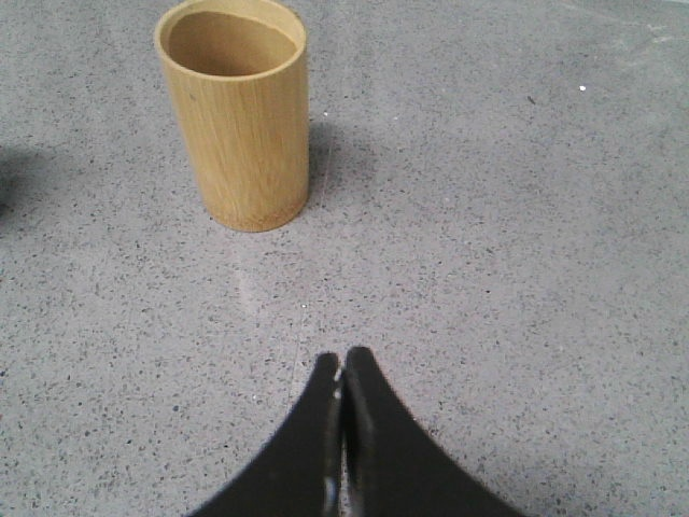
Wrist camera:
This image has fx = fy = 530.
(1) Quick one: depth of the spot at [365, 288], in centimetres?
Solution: 35.0cm or so.
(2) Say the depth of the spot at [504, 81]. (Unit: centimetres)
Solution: Roughly 48.3cm from the viewpoint.
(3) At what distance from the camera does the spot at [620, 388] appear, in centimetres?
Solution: The spot at [620, 388] sits about 31.9cm away.
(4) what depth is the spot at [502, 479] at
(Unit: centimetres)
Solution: I'd estimate 28.6cm.
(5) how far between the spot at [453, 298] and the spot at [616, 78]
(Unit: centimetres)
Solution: They're about 29.8cm apart.
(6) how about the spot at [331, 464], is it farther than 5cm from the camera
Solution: Yep.
